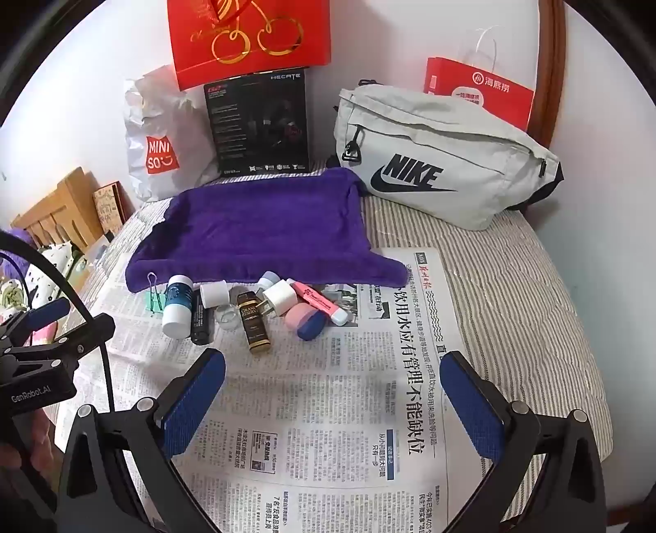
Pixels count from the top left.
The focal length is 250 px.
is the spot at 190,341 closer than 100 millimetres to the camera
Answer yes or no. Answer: no
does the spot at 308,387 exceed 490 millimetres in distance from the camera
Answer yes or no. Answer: no
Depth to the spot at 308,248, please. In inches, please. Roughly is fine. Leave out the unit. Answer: 14
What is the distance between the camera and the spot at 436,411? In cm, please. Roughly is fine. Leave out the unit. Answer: 20
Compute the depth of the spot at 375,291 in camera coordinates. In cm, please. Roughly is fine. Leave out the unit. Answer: 30
